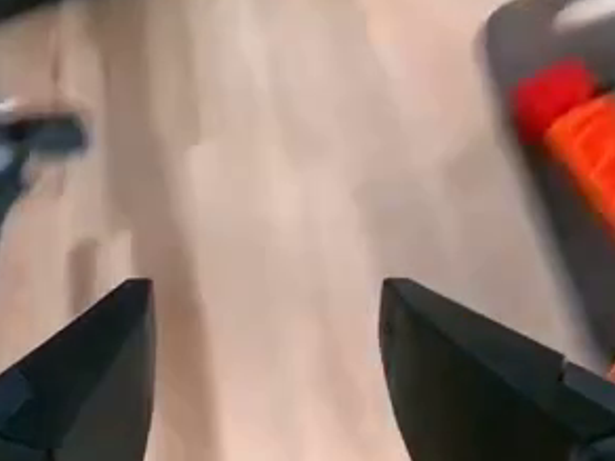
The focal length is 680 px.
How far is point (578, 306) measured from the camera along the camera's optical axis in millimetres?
346

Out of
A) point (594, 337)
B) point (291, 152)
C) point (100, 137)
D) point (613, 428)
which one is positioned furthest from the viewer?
point (100, 137)

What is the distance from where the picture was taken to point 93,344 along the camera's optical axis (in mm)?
78

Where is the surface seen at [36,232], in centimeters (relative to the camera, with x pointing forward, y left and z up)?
(44.6, 18.4, -0.2)

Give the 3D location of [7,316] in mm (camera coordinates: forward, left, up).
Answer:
(424, 194, -56)

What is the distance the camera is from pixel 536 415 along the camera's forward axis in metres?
0.069

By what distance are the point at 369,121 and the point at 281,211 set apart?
0.077m

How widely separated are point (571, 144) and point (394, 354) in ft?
0.918

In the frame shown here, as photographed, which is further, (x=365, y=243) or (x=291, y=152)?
(x=291, y=152)

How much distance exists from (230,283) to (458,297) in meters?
0.125

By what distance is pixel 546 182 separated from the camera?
0.372 m

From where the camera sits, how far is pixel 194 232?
416 mm

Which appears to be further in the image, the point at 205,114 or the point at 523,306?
the point at 205,114

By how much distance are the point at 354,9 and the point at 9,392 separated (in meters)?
0.427

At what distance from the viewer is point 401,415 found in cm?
10.1

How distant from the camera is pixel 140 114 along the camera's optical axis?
0.465m

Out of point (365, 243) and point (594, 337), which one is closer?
point (594, 337)

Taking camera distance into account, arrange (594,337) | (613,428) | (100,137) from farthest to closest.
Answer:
(100,137)
(594,337)
(613,428)

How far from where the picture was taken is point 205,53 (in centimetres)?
47.3

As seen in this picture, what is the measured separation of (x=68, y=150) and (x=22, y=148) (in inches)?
0.95

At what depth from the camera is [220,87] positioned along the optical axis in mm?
457

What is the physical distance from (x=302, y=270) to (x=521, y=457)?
1.048 feet

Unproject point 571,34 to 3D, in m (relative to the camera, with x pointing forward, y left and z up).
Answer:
(0.348, -0.127, 0.096)
